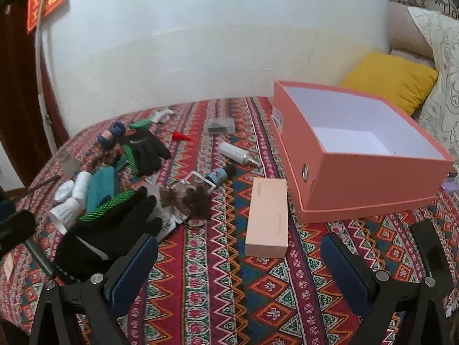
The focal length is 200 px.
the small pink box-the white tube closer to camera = The small pink box
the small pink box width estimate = 0.053 meters
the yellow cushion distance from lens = 0.508 meters
